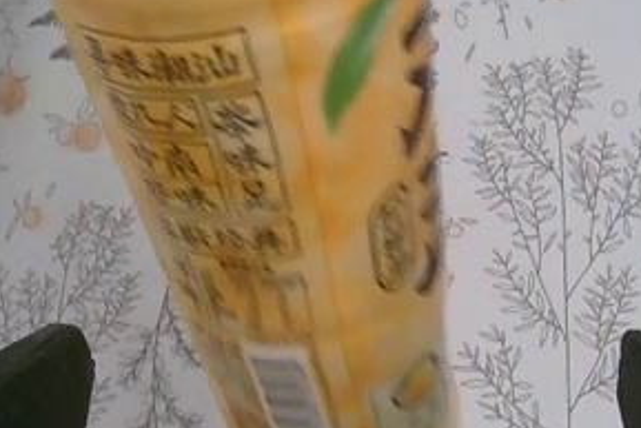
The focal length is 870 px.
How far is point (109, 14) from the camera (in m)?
0.123
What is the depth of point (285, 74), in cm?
12.6
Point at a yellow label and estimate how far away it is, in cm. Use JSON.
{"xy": [258, 78], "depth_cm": 12.6}
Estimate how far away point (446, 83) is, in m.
0.359
